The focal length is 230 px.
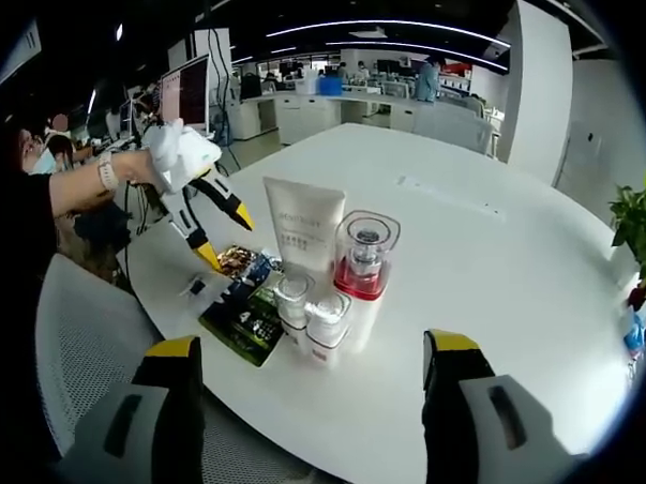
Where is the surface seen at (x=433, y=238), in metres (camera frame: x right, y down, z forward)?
(0.200, -0.006, 0.374)

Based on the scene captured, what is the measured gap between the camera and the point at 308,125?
259.9 cm

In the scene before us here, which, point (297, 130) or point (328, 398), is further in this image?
point (297, 130)

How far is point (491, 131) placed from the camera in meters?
0.79

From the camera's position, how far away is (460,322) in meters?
0.25

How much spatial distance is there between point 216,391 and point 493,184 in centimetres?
82.9

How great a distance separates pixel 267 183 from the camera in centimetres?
15.0

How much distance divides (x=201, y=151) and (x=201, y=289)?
0.20 m

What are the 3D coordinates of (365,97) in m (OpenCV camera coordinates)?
(0.519, -1.675, 2.216)

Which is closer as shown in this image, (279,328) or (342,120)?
(279,328)

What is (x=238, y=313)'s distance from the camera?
268 millimetres

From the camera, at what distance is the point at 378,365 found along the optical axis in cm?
21.7

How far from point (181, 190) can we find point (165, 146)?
0.264 ft

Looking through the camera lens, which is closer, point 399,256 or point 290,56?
point 399,256

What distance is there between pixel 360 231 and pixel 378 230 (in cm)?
1.2

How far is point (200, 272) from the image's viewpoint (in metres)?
0.32

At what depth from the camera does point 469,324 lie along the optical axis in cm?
24.2
